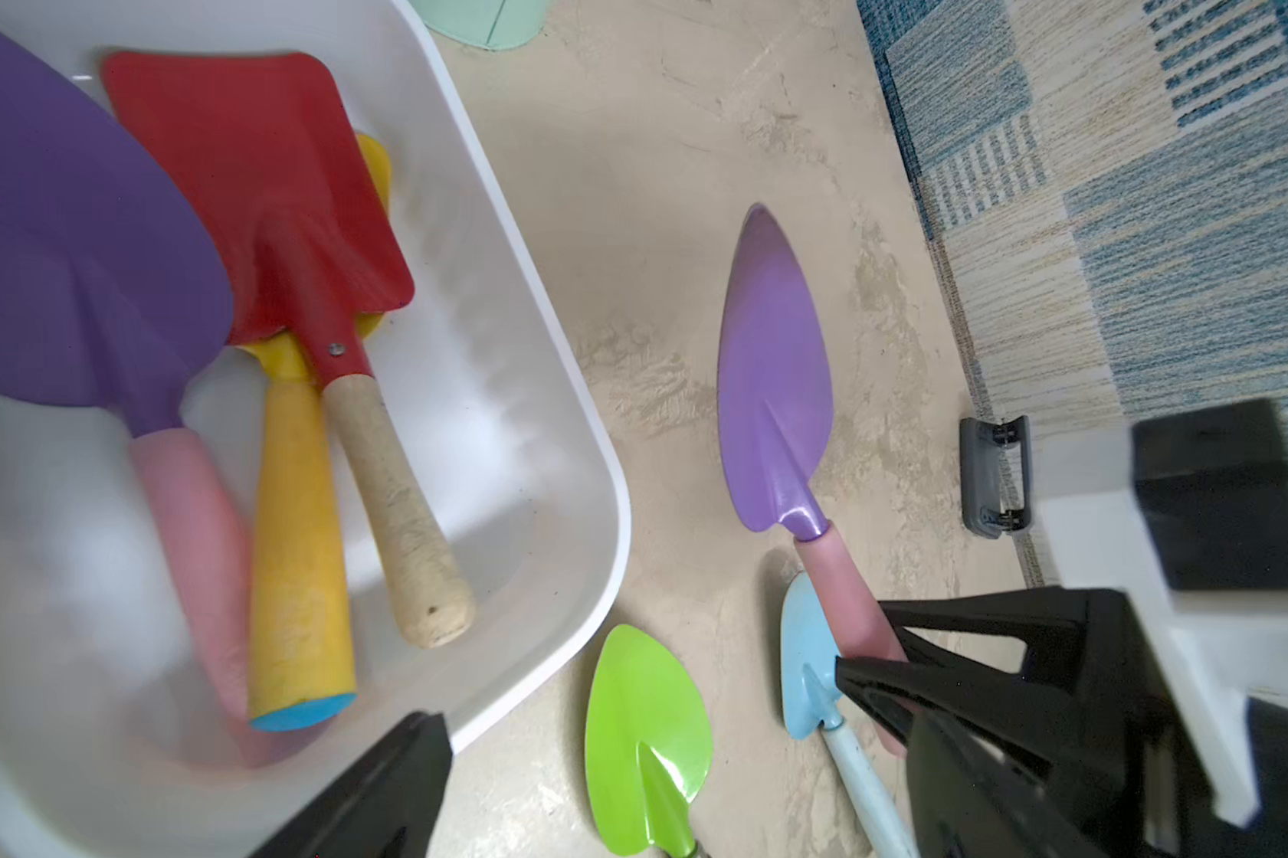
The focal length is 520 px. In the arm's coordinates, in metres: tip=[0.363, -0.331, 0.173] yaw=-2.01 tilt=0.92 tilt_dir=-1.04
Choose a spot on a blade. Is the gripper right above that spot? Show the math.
Blade: at (646, 735)
Where the gripper would land: (508, 672)
Offset right in the picture ~ 0.088 m
Offset up in the picture ~ -0.041 m
Picture right, in the arm's axes = (cos(yaw), sin(yaw)) = (cos(-2.01), sin(-2.01)) = (-0.425, -0.905)
Picture up, in the arm's axes = (-sin(yaw), cos(yaw)) = (0.905, -0.425)
Move = offset right * picture right + offset up * picture up = 0.088 * (-0.425, -0.905) + (-0.041) * (0.905, -0.425) = (-0.075, -0.062) m
Goal = tip + move = (0.363, -0.331) + (-0.075, -0.062) = (0.288, -0.393) m
Length of the move = sqrt((-0.075)**2 + (-0.062)**2) = 0.097 m
Lined up (within 0.02 m)? 0.097 >= 0.02, so no
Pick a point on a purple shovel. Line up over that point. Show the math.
Purple shovel: at (99, 285)
Where the gripper would land: (508, 672)
Offset right in the picture ~ -0.121 m
Offset up in the picture ~ 0.109 m
Picture right, in the arm's axes = (cos(yaw), sin(yaw)) = (cos(-2.01), sin(-2.01)) = (-0.425, -0.905)
Picture up, in the arm's axes = (-sin(yaw), cos(yaw)) = (0.905, -0.425)
Move = offset right * picture right + offset up * picture up = -0.121 * (-0.425, -0.905) + 0.109 * (0.905, -0.425) = (0.150, 0.063) m
Goal = tip + move = (0.363, -0.331) + (0.150, 0.063) = (0.513, -0.268) m
Length of the move = sqrt(0.150**2 + 0.063**2) = 0.163 m
Lined up to begin with (within 0.02 m)? 0.163 >= 0.02, so no
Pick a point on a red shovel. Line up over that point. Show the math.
Red shovel: at (242, 126)
Where the gripper would land: (508, 672)
Offset right in the picture ~ -0.096 m
Offset up in the picture ~ 0.170 m
Picture right, in the arm's axes = (cos(yaw), sin(yaw)) = (cos(-2.01), sin(-2.01)) = (-0.425, -0.905)
Picture up, in the arm's axes = (-sin(yaw), cos(yaw)) = (0.905, -0.425)
Move = offset right * picture right + offset up * picture up = -0.096 * (-0.425, -0.905) + 0.170 * (0.905, -0.425) = (0.195, 0.015) m
Goal = tip + move = (0.363, -0.331) + (0.195, 0.015) = (0.558, -0.316) m
Length of the move = sqrt(0.195**2 + 0.015**2) = 0.196 m
Lined up to begin with (within 0.02 m)? 0.196 >= 0.02, so no
